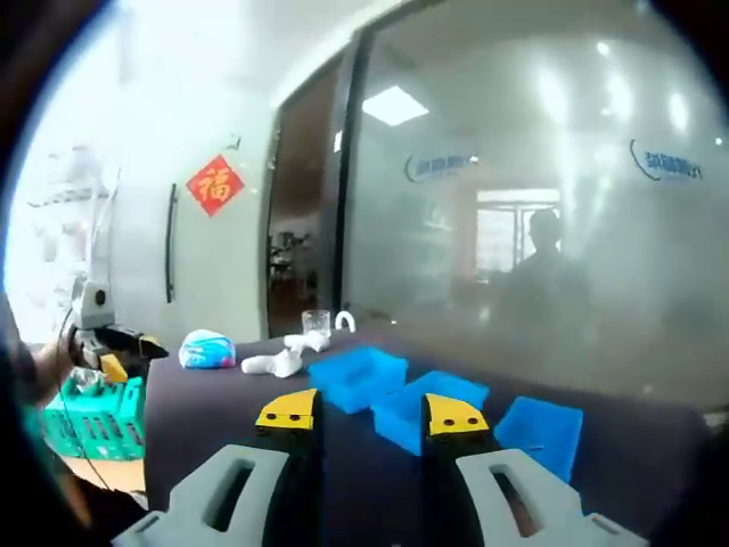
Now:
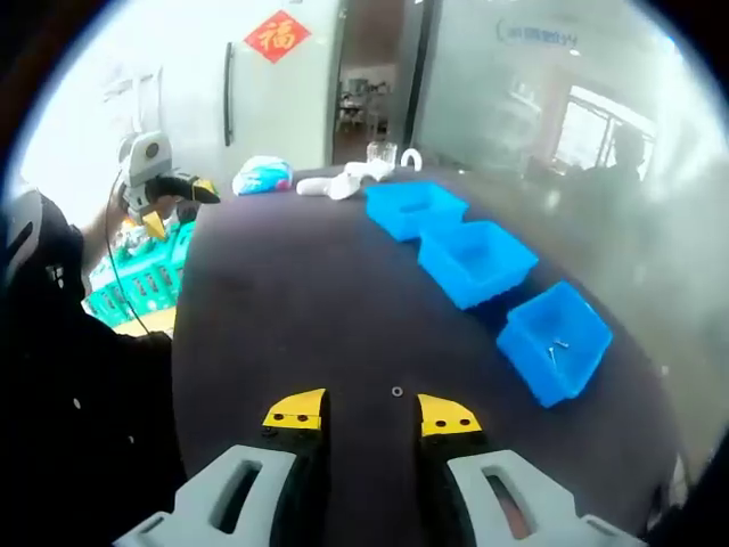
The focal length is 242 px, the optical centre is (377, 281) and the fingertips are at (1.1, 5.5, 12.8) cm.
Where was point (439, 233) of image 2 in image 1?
[388, 400]
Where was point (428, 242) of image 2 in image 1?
[381, 413]
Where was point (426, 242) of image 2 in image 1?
[379, 413]
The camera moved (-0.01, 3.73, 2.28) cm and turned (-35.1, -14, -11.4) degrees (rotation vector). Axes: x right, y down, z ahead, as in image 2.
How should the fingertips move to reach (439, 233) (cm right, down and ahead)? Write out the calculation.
Match in image 1: (388, 400)
Lens distortion: too large to triangulate
Depth ≈ 33.9 cm
Right of the camera ≈ 9.0 cm
Down from the camera ≈ -7.0 cm
Offset = (right, down, depth) - fingertips = (9.0, -7.0, 33.9) - (1.1, 5.5, 12.8) = (7.9, -12.5, 21.1) cm
If I closed now, would that point be between the fingertips? no
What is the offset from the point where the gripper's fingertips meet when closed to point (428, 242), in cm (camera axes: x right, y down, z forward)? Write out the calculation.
Match in image 1: (381, 413)
Lens distortion: too large to triangulate
Depth ≈ 31.6 cm
Right of the camera ≈ 6.9 cm
Down from the camera ≈ -5.2 cm
Offset = (right, down, depth) - fingertips = (6.9, -5.2, 31.6) - (1.1, 5.5, 12.8) = (5.8, -10.7, 18.8) cm
If I closed now, would that point be between the fingertips? no
